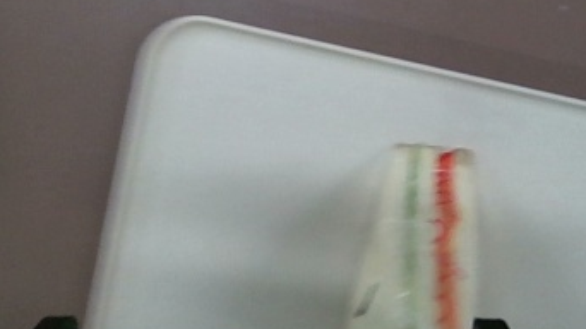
**Question:** how much to nudge the hand left or right for the sandwich at [420, 268]
Measure in cm. No need to be exact.
**Answer:** right 7 centimetres

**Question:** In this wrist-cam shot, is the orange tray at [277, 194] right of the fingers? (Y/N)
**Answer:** not in this picture

